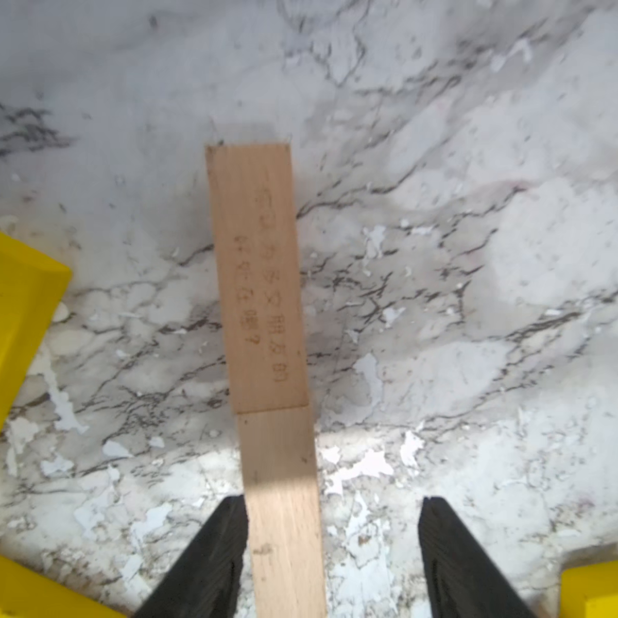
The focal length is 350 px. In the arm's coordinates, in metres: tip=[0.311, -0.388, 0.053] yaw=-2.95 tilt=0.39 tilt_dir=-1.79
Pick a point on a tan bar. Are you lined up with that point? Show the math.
Tan bar: pixel (284, 509)
Where the gripper would land: (321, 477)
Gap right in the image ≈ -0.011 m
Gap up in the image ≈ -0.010 m
Image right, in the arm's axes = (cos(yaw), sin(yaw)) = (cos(-2.95), sin(-2.95)) = (-0.982, -0.190)
Image up, in the arm's axes = (-sin(yaw), cos(yaw)) = (0.190, -0.982)
Move = gap right * image right + gap up * image up = -0.011 * (-0.982, -0.190) + (-0.010) * (0.190, -0.982) = (0.009, 0.012) m
Target = tip + move = (0.311, -0.388) + (0.009, 0.012) = (0.320, -0.376) m
Distance to move = sqrt(0.009^2 + 0.012^2) = 0.015 m
Lined up (within 0.02 m)? 0.015 < 0.02, so yes
